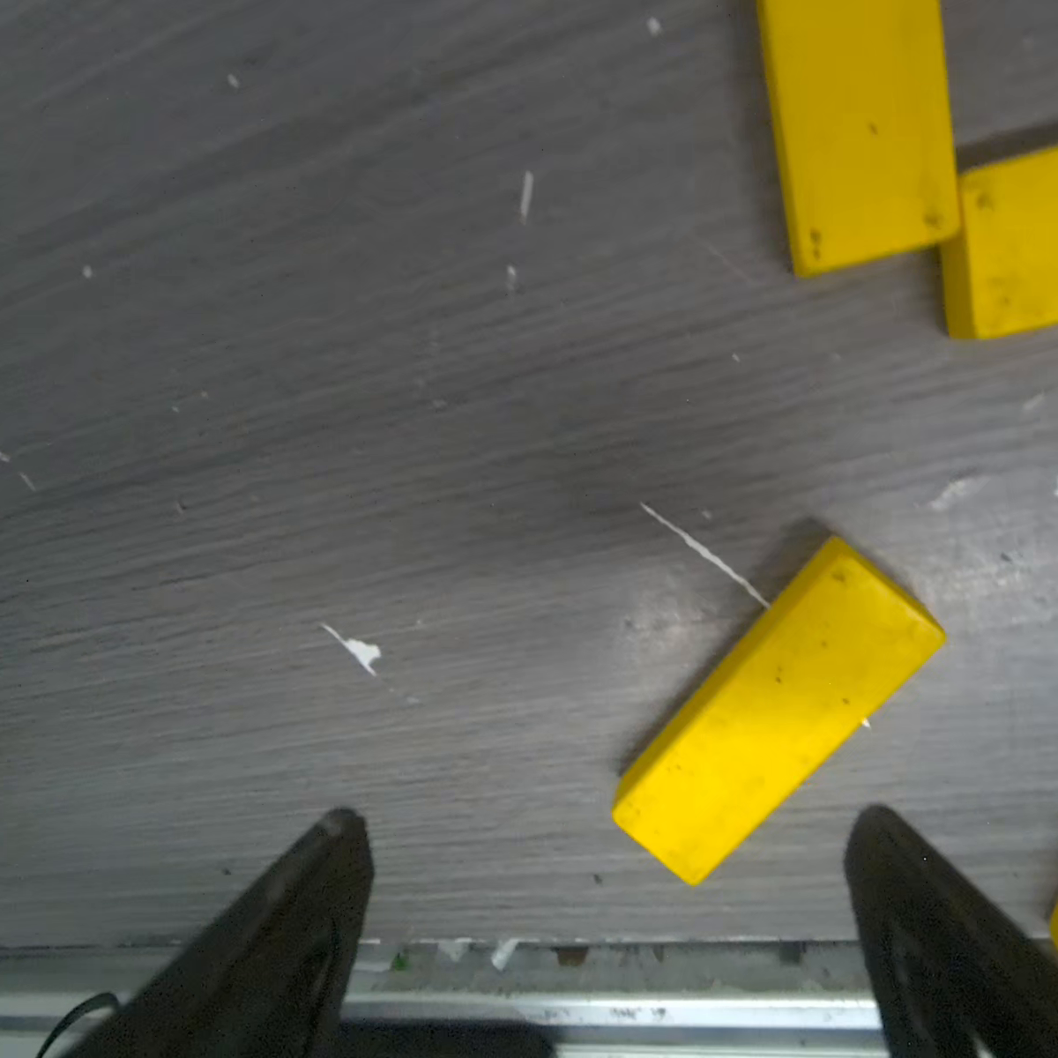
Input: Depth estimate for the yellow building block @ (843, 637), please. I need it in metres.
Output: 0.130 metres
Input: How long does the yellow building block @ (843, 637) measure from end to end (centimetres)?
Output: 8.7 centimetres
